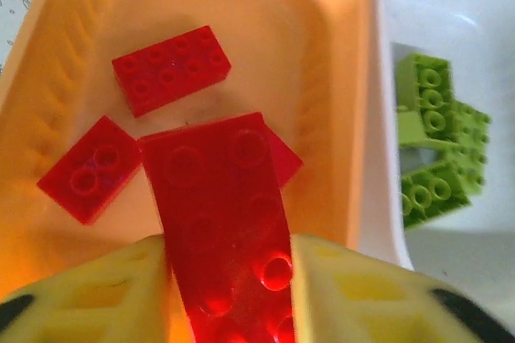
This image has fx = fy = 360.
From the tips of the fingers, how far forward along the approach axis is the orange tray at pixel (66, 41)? 12.0 centimeters.
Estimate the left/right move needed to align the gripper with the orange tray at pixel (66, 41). 8.7 centimeters to the left.
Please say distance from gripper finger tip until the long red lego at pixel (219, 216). 1.4 centimeters.
